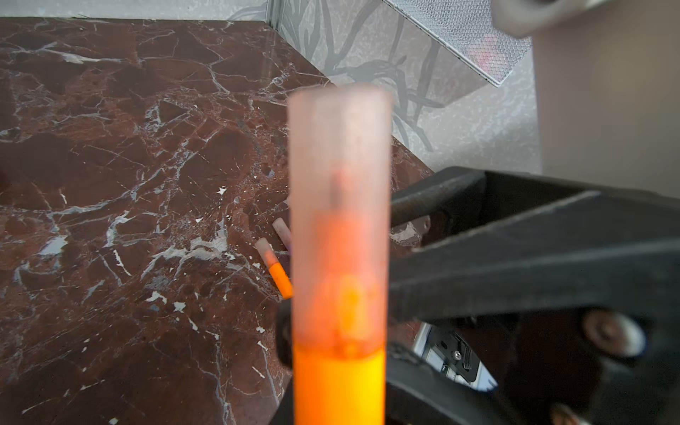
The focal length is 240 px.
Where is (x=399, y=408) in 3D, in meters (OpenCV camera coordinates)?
(0.015, 0.046, 0.059)

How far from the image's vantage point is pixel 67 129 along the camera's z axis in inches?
11.39

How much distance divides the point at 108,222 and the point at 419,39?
62.0 cm

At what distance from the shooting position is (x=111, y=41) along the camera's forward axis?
1.298 ft

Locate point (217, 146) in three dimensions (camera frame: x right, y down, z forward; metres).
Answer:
(-0.183, -0.092, 0.360)

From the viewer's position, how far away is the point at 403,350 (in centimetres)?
6.5

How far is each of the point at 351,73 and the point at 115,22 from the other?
490 millimetres

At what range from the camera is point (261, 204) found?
33.4 centimetres

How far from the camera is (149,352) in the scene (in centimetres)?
21.0

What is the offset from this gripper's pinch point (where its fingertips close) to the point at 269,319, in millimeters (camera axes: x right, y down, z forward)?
(-75, 59, 165)

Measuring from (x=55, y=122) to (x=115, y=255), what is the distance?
0.626ft

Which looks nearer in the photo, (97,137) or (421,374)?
(421,374)

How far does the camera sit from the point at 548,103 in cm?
8.1

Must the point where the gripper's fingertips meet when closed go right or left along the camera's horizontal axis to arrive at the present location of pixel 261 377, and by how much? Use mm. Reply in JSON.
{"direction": "left", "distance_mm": 74}

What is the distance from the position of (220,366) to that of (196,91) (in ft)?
1.305

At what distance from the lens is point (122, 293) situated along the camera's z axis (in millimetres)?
225

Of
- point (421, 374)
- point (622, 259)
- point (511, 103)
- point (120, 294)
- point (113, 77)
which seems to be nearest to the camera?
point (622, 259)

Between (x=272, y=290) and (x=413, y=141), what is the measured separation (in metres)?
0.518

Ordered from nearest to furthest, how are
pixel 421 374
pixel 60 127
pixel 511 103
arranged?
pixel 421 374 → pixel 60 127 → pixel 511 103

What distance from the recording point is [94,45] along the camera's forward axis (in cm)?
37.8

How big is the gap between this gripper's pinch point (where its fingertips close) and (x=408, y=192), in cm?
6.4

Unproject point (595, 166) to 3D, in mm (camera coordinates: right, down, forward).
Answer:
(80, -13, 74)

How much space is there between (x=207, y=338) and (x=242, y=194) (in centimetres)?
17.1

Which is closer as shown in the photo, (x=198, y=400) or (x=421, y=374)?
(x=421, y=374)

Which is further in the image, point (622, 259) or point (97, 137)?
point (97, 137)

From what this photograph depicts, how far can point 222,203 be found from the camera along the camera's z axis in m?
0.312

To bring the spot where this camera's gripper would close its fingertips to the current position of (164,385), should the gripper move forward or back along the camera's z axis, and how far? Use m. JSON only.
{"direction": "forward", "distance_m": 0.108}
